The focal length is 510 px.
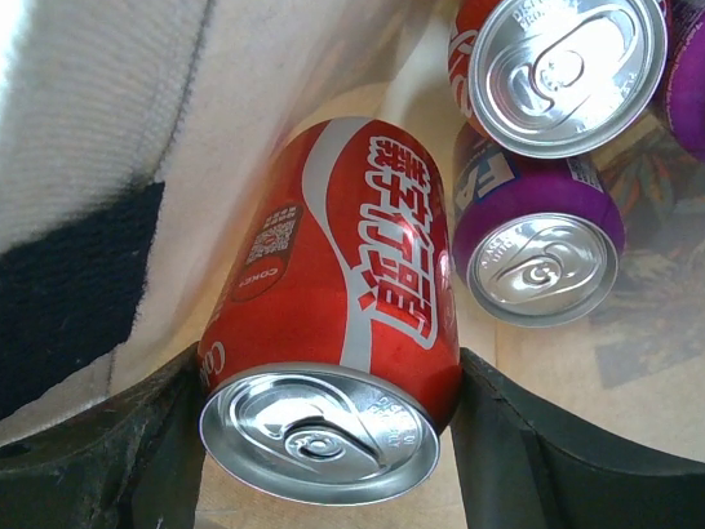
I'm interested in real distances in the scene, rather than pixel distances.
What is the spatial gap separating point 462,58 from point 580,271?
88 millimetres

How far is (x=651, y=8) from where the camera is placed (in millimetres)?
136

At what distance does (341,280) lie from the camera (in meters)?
0.112

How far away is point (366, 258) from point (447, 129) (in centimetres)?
14.9

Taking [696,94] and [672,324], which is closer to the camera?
[696,94]

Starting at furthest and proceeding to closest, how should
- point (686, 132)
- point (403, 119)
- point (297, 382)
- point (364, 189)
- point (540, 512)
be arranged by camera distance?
point (403, 119)
point (686, 132)
point (364, 189)
point (297, 382)
point (540, 512)

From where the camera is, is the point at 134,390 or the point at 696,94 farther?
the point at 696,94

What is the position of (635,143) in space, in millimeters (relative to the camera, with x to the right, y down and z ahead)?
(138, -59, 248)

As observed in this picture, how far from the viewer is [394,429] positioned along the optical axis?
0.365 feet

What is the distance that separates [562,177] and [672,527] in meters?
0.146

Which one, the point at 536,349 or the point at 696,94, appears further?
the point at 536,349

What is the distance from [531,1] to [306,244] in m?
0.091

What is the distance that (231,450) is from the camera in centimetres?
11.9

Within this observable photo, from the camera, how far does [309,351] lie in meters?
0.102

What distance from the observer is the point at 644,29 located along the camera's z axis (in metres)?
0.139

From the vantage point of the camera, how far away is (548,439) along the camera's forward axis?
0.082 metres

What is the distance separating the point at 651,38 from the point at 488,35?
44 millimetres

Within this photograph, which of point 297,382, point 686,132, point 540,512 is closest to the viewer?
point 540,512

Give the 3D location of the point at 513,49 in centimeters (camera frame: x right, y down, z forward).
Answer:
(4.6, -6.2, 14.7)

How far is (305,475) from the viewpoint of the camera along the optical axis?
0.125 meters

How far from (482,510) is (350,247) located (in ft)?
0.225

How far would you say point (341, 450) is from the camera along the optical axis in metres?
0.116

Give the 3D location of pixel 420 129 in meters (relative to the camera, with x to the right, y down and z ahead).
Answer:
(0.033, -0.065, 0.249)
